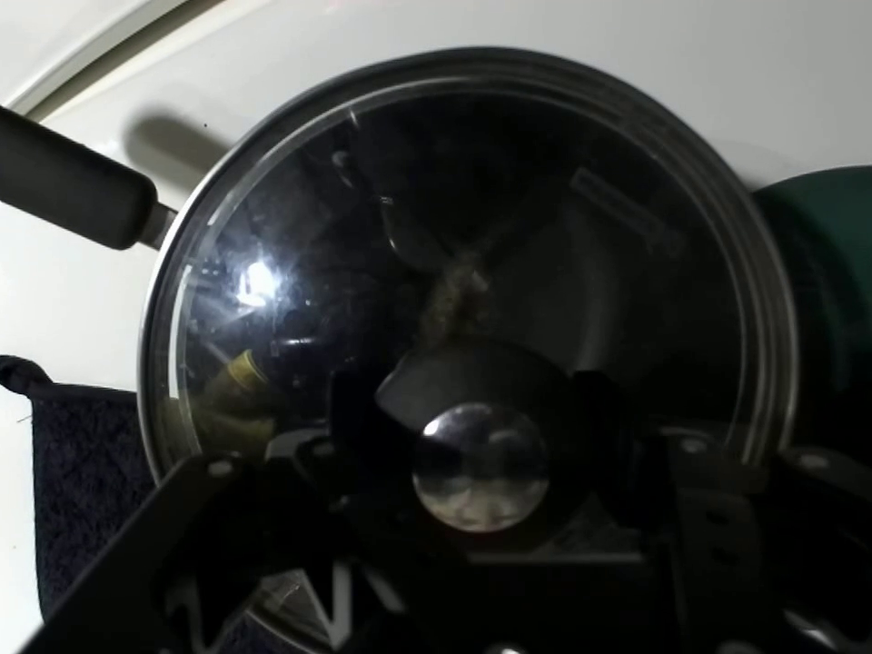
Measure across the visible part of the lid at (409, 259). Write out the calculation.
True size ≈ 17.4 cm
Edges: (159, 265), (774, 251)
Apparent size = √((774 - 159)² + (265 - 251)²) = 615 px
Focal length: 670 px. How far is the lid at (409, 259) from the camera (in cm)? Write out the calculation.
Depth = focal length · true size / apparent size = 670 · 17.4 / 615 = 19.0 cm
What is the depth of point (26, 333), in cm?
34.9
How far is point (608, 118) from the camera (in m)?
0.183
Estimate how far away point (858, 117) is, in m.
0.309
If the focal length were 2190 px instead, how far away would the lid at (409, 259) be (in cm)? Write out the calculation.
Depth = focal length · true size / apparent size = 2190 · 17.4 / 615 = 62.0 cm
